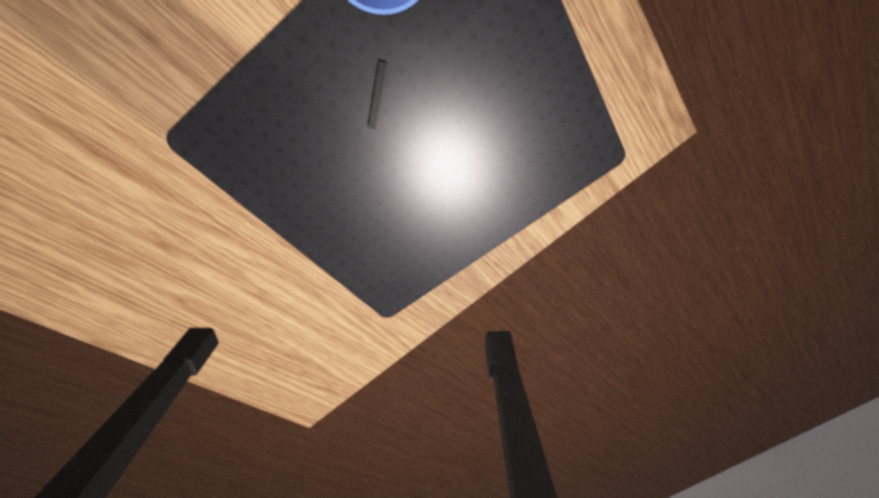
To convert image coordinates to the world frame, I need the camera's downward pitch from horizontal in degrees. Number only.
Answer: 55
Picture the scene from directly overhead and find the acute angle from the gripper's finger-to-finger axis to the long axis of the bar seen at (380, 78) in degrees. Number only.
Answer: 75
